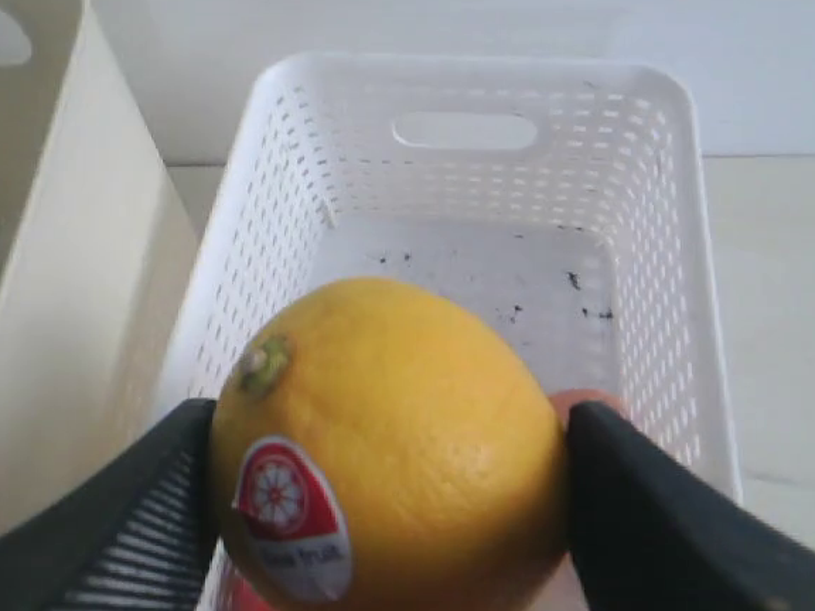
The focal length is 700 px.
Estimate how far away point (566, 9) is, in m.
0.253
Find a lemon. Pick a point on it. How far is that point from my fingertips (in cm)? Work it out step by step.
Where the fingertips would meet: at (399, 452), depth ≈ 12.0 cm
Lemon: at (408, 369), depth ≈ 9.6 cm
Ahead = object depth − fingertip depth = 9.6 − 12.0 = -2.4 cm
Right of the fingertips ≈ 0.1 cm
Down from the fingertips ≈ -1.8 cm
Distance = √(ahead² + right² + down²) = √((-2.4)² + 0.1² + (-1.8)²) = 3.0 cm
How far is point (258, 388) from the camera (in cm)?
9.7
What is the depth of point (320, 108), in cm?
26.0
